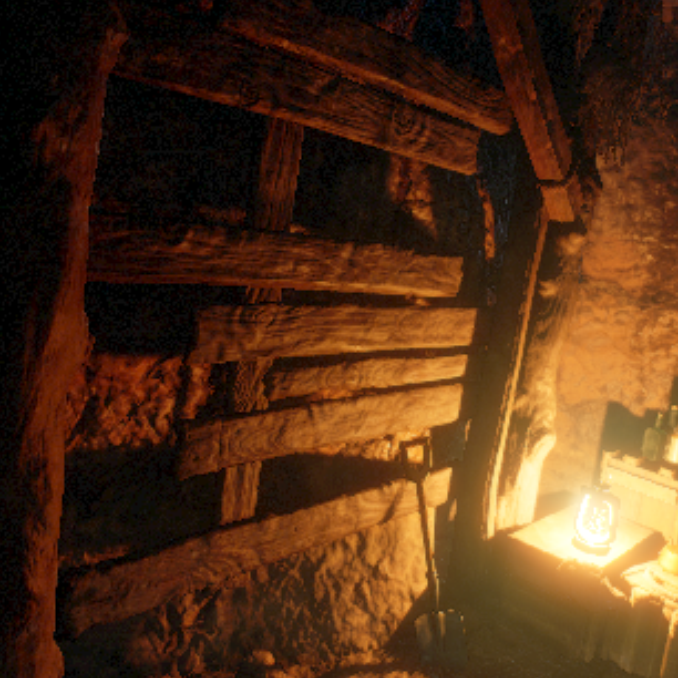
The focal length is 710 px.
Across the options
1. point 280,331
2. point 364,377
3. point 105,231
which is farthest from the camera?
point 364,377

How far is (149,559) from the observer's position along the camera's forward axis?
2.91 meters

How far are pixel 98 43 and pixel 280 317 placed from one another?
4.66 feet

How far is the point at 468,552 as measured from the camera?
4615 mm

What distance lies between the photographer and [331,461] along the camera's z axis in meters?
4.16

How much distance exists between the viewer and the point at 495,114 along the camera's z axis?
13.2 ft

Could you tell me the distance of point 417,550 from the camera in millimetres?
4351

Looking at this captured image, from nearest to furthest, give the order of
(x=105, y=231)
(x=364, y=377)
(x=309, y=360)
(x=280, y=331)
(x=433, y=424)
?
(x=105, y=231) → (x=280, y=331) → (x=364, y=377) → (x=309, y=360) → (x=433, y=424)

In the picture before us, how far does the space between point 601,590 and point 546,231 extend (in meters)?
2.23

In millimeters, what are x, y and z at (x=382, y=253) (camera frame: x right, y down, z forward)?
(228, -431, 3551)

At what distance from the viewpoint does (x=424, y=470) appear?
413 centimetres

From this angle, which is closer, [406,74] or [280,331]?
[280,331]

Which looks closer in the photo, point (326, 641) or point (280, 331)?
point (280, 331)

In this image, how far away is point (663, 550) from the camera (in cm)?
448

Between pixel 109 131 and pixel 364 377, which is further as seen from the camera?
pixel 364 377

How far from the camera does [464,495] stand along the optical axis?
4.60m

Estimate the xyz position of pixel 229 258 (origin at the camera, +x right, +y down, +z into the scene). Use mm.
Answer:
(-431, -327, 2877)

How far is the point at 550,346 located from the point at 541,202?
3.18ft

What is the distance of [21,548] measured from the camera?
2.19m

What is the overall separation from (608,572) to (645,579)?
222 mm

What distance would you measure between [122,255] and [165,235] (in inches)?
7.1

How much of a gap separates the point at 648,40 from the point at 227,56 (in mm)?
3020

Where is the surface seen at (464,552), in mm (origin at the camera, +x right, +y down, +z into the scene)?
(836, 1403, 4640)
